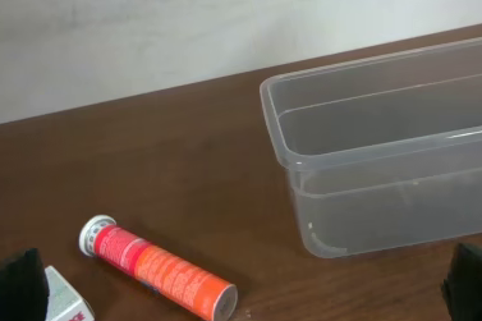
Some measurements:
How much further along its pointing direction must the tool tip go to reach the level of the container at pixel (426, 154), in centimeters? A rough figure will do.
15

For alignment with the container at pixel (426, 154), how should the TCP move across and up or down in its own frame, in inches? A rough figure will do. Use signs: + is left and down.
(-4, 2)

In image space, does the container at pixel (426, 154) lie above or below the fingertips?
above

